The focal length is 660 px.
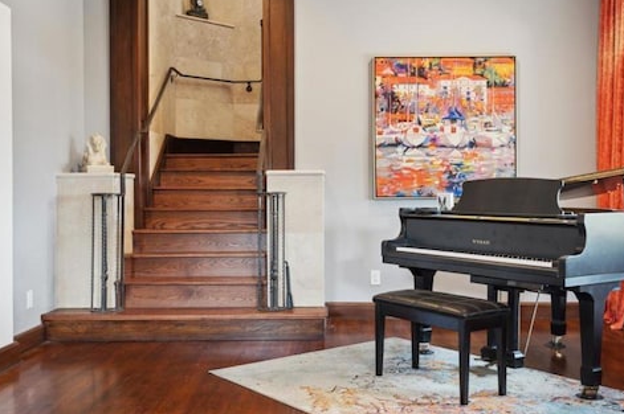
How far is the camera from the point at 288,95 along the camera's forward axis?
5452mm

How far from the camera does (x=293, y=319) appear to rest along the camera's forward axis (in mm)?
4690

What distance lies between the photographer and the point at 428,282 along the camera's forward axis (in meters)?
4.12

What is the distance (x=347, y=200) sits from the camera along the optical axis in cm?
548

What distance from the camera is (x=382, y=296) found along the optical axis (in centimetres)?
367

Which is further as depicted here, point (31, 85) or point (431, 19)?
point (431, 19)

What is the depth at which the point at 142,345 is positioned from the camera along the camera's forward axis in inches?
181

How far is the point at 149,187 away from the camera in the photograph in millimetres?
5979

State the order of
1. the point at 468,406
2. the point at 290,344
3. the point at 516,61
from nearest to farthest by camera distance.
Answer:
1. the point at 468,406
2. the point at 290,344
3. the point at 516,61

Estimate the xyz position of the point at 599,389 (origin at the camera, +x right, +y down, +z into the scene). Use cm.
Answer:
(150, 95, 342)

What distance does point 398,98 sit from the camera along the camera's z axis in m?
5.39

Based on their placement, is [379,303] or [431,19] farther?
[431,19]

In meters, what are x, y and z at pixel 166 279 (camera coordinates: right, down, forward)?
(-1.14, 0.57, 5.18)

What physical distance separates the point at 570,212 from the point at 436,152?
1.78m

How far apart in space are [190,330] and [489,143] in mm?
2793

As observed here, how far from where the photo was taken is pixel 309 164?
5498mm

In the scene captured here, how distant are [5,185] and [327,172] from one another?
96.9 inches

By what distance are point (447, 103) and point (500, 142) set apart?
1.77 ft

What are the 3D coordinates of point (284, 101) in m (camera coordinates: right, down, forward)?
(-0.23, -0.88, 5.45)

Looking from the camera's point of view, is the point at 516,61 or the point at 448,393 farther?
the point at 516,61

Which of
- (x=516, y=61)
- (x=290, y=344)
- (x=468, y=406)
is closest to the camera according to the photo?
(x=468, y=406)

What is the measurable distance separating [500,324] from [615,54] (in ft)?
9.15

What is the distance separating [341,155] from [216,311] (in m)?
1.66
